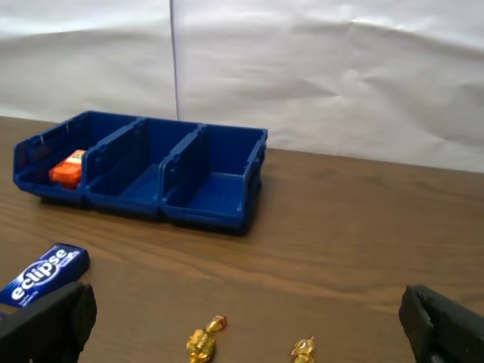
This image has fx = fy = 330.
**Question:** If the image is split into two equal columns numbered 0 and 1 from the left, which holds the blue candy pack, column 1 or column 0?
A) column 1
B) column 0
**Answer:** B

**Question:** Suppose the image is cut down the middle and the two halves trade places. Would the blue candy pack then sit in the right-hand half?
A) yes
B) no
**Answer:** A

